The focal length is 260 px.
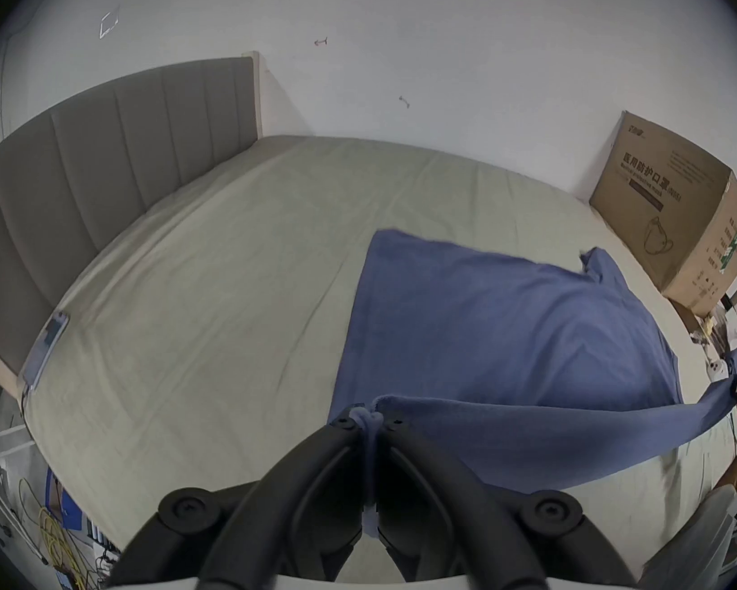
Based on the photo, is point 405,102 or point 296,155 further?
point 405,102

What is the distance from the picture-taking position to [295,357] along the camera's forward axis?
0.251m

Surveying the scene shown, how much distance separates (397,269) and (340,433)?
288 millimetres

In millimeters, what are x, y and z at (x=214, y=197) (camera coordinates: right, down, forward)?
(-346, -219, 481)

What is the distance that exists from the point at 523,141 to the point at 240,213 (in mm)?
1021

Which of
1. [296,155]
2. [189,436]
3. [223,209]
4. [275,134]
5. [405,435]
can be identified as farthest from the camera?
[275,134]

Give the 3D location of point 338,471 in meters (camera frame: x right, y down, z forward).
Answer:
(-0.010, 0.056, 0.068)

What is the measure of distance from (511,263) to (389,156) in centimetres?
53.0

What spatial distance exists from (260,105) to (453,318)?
1.108 m

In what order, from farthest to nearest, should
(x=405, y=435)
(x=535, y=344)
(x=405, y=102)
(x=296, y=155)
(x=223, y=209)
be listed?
(x=405, y=102) > (x=296, y=155) > (x=223, y=209) > (x=535, y=344) > (x=405, y=435)

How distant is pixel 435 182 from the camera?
1.978 ft

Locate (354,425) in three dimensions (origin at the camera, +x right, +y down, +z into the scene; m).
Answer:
(-0.005, 0.049, 0.087)

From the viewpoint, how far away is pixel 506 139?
0.783m

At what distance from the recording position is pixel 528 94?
629 millimetres

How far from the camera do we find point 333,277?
0.333 m

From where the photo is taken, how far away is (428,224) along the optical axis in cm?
44.8

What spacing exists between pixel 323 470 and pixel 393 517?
0.045 metres

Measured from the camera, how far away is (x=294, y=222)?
1.369ft

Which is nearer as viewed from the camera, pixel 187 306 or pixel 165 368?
pixel 165 368

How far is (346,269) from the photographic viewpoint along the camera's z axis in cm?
34.5

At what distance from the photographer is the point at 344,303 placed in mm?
304

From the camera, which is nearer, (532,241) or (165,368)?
(165,368)

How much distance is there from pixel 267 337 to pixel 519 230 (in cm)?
52.3
